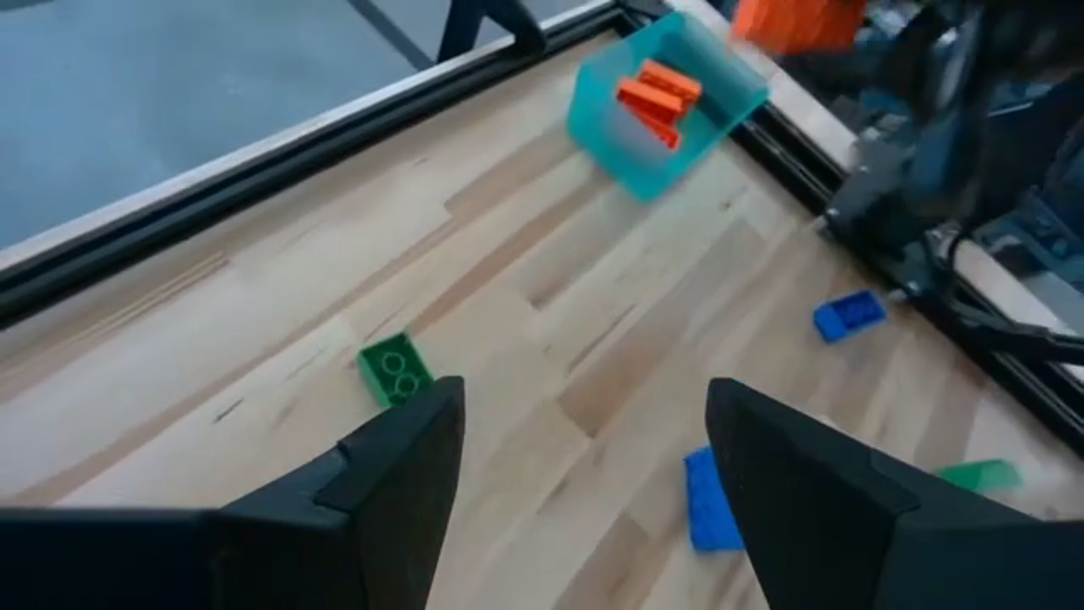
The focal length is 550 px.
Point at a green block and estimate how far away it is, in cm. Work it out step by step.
Location: (393, 370)
Edge pixels: (368, 384), (417, 356)
Apparent size = sqrt((417 - 368)**2 + (384 - 356)**2) = 56 px
Actual size ~ 3.3 cm
Distance from the camera = focal length * actual size / apparent size = 550 * 3.3 / 56 = 32.4 cm
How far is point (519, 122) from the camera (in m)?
0.49
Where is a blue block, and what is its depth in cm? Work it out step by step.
Location: (713, 527)
Edge pixels: (687, 457), (719, 548)
Apparent size = sqrt((719 - 687)**2 + (548 - 457)**2) = 96 px
Actual size ~ 6.2 cm
Distance from the camera = focal length * actual size / apparent size = 550 * 6.2 / 96 = 35.5 cm
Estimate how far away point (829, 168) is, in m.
0.59
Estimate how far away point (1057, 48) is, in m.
0.23
